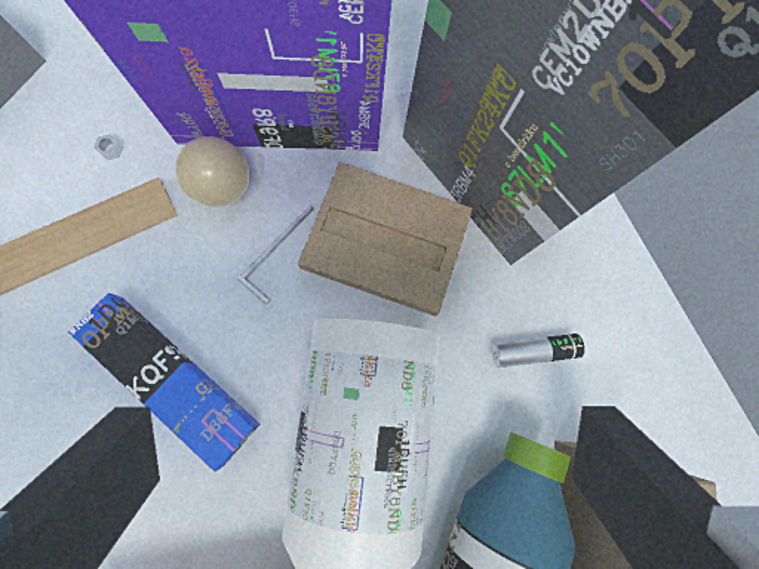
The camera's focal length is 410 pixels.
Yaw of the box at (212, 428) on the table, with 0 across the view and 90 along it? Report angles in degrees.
40°.

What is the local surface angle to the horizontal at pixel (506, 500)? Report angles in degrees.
50°.

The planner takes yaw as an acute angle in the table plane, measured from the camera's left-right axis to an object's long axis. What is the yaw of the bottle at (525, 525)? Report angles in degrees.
68°.

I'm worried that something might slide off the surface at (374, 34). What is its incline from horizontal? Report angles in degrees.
90°.

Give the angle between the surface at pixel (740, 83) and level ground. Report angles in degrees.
90°.

